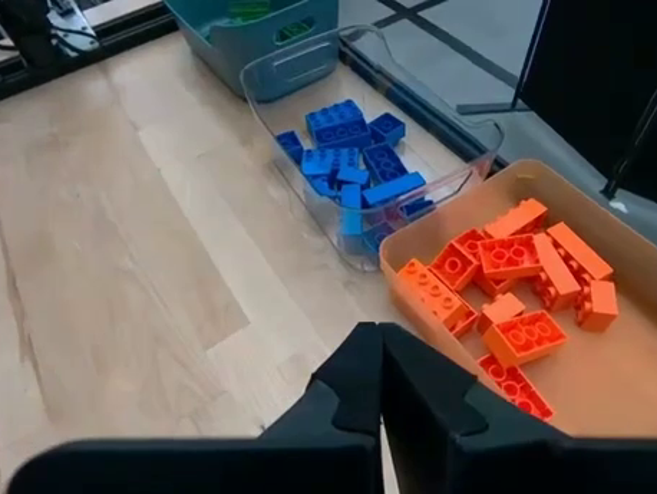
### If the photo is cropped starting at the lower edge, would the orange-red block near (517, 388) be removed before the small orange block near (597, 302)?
Yes.

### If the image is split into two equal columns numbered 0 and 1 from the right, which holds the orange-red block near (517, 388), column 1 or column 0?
Column 0.

